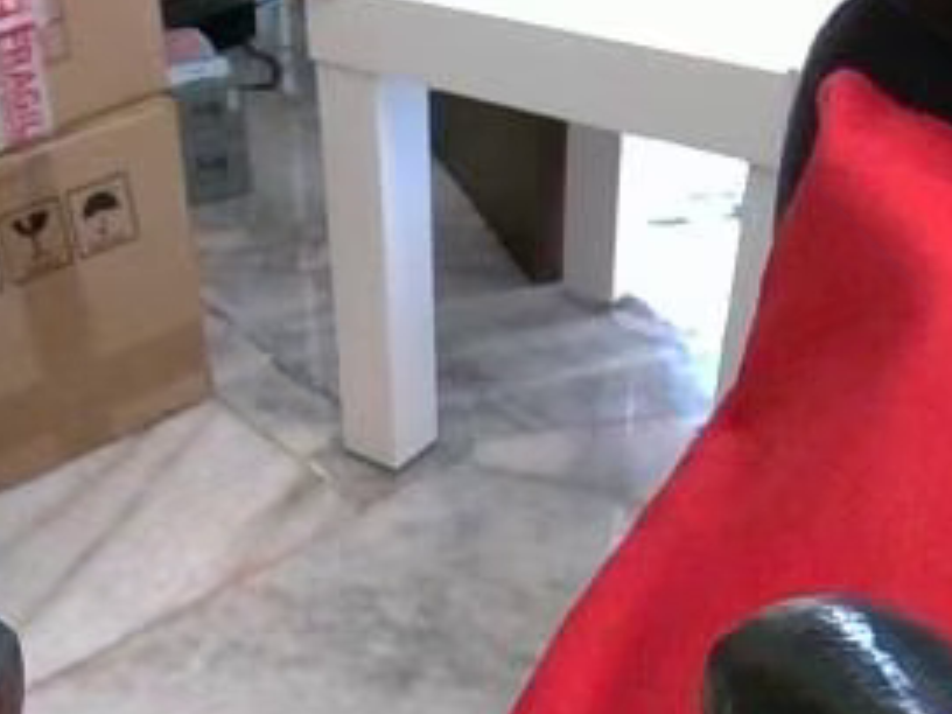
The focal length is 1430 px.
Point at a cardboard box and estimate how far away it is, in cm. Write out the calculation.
Position in the image: (57, 341)
Edges: (26, 151), (72, 456)
Apparent size = √((72 - 26)² + (456 - 151)²) = 308 px
True size ≈ 21.6 cm
Depth = focal length · true size / apparent size = 1430 · 21.6 / 308 = 100.3 cm
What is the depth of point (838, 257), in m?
0.307
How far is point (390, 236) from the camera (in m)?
0.863
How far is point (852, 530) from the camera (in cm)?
28.7
